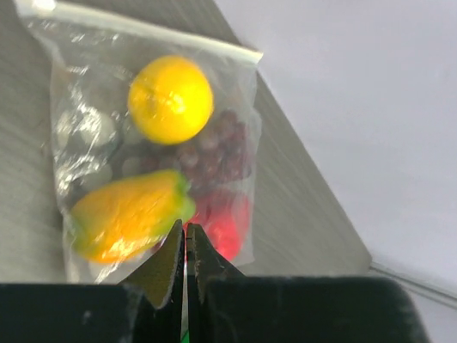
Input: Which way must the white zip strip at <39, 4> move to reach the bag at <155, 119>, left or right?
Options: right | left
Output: right
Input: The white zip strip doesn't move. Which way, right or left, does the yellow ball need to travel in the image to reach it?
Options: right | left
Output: left
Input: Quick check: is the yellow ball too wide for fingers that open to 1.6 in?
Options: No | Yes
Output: Yes
